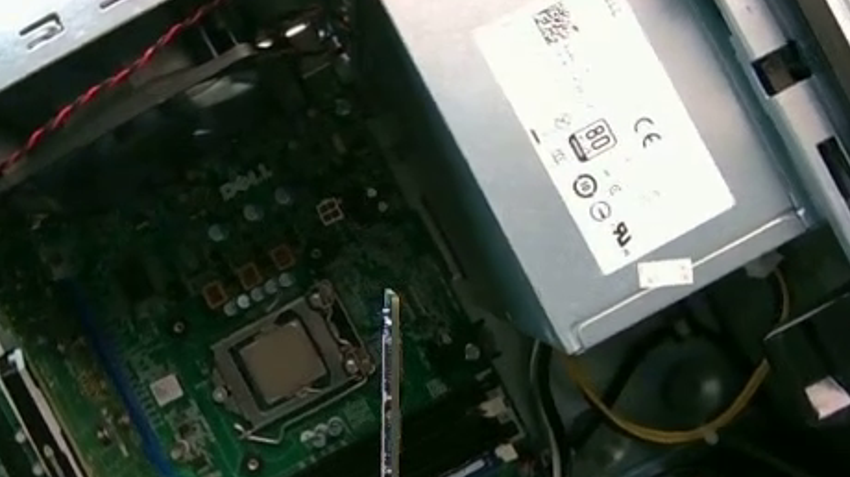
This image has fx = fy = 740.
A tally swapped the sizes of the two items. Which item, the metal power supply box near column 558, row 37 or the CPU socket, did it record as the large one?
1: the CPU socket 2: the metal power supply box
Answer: 1
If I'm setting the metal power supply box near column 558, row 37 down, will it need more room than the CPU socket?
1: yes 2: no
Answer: 1
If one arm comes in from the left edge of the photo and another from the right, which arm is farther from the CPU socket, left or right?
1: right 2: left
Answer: 1
